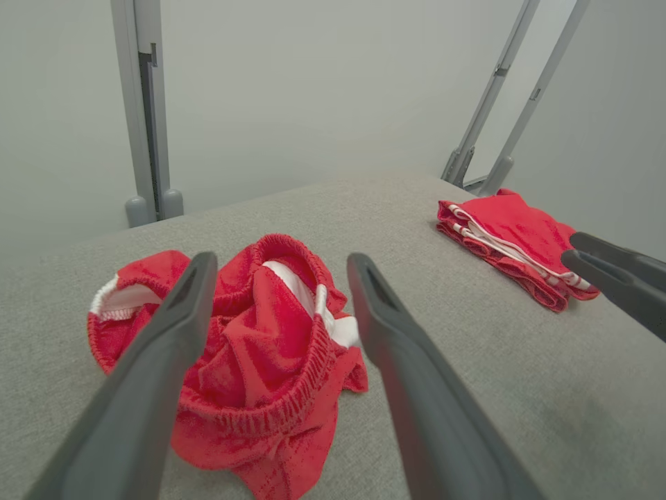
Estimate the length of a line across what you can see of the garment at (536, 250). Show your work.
Physical span ≈ 17.8 cm
Endpoints: (467, 201), (597, 295)
Apparent span = √((597 − 467)² + (295 − 201)²) = 160 px
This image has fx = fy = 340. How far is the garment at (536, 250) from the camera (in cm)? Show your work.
Distance = focal length × physical span ÷ apparent span = 340 × 17.8 ÷ 160 = 37.8 cm
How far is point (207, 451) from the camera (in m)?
0.153
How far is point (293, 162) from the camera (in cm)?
80.6
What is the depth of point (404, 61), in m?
0.814
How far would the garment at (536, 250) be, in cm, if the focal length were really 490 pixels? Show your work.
Distance = focal length × physical span ÷ apparent span = 490 × 17.8 ÷ 160 = 54.5 cm
